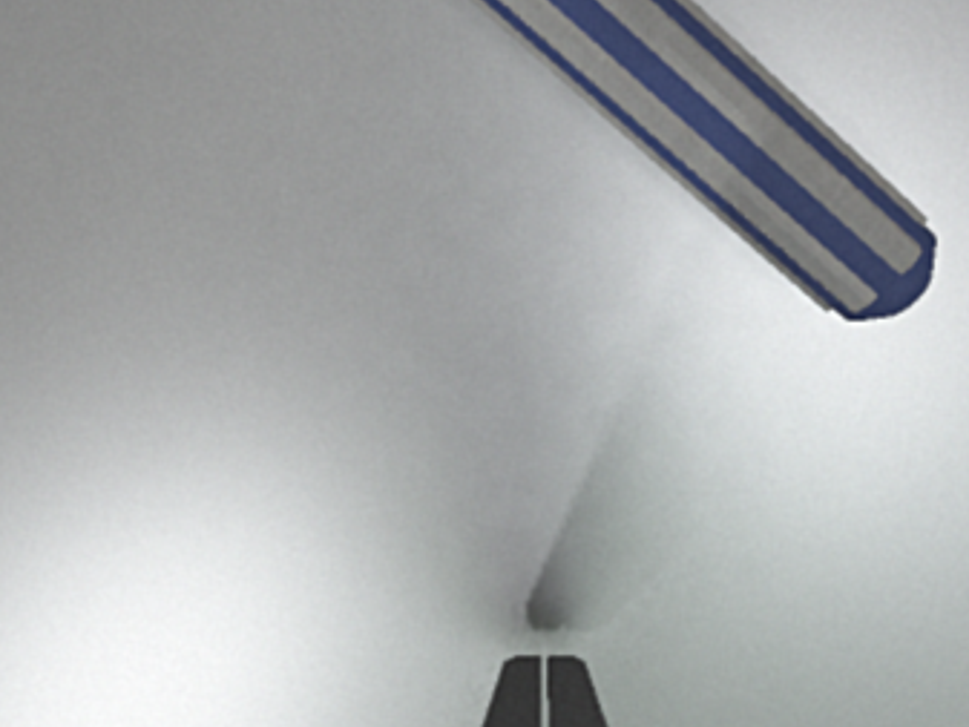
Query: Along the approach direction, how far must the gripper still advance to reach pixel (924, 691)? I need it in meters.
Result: 0.005 metres
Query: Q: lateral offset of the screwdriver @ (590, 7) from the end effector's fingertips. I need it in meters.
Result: 0.004 metres to the right
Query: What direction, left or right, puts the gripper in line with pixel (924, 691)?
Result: right
